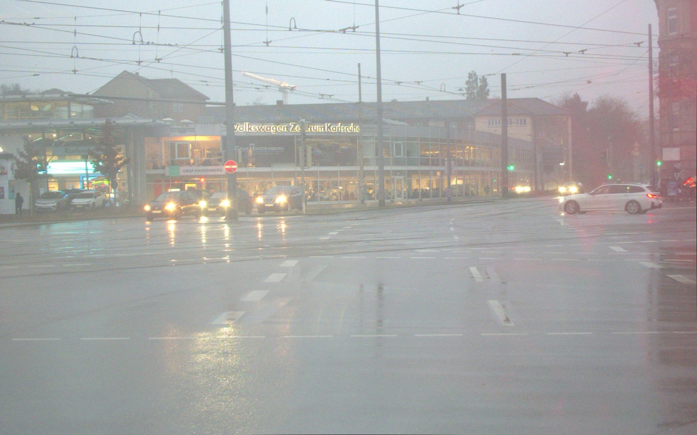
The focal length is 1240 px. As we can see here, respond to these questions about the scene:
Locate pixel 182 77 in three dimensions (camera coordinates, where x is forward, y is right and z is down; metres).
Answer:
(56.57, -7.46, -6.15)

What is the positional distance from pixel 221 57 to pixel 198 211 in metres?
7.07

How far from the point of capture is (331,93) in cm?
5738

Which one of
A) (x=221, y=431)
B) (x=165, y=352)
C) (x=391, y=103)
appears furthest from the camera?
(x=391, y=103)

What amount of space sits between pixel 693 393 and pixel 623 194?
4854 centimetres

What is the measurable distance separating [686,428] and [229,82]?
49905 millimetres

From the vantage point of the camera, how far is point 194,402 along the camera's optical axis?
902 centimetres

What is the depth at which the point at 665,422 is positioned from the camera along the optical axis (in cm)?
830

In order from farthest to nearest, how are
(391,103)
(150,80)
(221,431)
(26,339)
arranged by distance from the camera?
(391,103)
(150,80)
(26,339)
(221,431)

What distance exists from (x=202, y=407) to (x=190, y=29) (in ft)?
160

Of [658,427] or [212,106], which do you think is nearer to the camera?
[658,427]

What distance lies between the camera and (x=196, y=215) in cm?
5716

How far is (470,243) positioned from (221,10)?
2983 centimetres

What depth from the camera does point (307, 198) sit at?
188 ft

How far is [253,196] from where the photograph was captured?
57175 mm

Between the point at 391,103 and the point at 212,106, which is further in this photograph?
the point at 391,103

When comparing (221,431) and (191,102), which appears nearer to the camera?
(221,431)

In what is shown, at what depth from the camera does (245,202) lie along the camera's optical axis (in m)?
57.3

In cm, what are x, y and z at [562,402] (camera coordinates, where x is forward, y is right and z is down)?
(919, 160, 139)

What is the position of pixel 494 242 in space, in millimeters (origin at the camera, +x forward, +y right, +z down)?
(29807, 3558, 708)

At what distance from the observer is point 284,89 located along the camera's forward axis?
57125 mm

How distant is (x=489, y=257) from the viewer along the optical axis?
82.7ft

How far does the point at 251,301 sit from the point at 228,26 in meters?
12.5
